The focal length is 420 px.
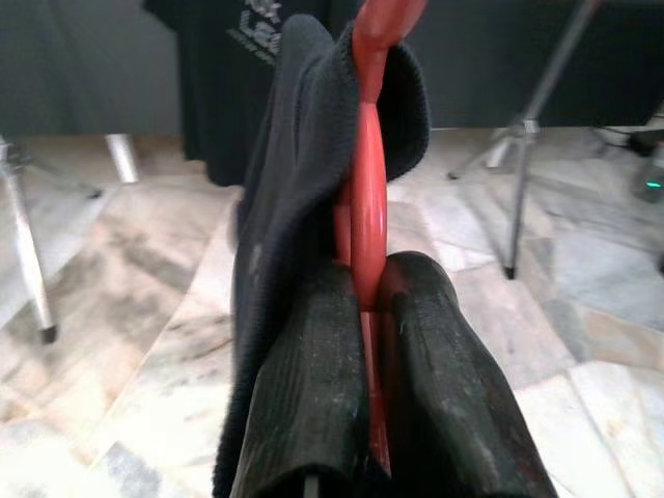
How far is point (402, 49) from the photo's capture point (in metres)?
0.080

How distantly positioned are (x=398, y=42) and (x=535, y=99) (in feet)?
3.212

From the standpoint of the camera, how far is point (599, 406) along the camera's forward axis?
87.7 centimetres

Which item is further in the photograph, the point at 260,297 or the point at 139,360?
the point at 139,360

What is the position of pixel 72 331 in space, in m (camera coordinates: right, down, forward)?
(-0.554, 0.176, 0.886)

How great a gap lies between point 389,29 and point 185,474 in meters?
0.830

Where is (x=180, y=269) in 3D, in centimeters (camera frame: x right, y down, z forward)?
(-37.1, 5.0, 101.1)

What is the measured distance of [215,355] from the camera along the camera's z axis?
0.877m

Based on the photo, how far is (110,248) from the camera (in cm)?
103.4

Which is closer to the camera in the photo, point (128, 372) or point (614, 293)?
point (128, 372)

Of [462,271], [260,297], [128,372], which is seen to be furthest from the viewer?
[462,271]

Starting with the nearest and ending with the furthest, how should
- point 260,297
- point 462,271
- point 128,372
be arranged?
point 260,297 → point 128,372 → point 462,271

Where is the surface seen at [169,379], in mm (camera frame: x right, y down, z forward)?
(-329, 261, 837)

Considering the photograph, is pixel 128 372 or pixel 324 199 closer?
pixel 324 199

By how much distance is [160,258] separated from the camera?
40.46 inches

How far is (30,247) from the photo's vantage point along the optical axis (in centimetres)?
81.7

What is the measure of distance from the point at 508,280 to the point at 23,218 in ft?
3.573

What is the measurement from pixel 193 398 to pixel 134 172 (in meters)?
0.683

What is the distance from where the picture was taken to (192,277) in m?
0.999

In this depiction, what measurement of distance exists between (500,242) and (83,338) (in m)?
1.048

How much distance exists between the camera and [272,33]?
0.642 metres

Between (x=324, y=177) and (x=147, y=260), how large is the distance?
1042 mm

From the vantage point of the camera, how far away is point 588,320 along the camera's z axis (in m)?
1.019
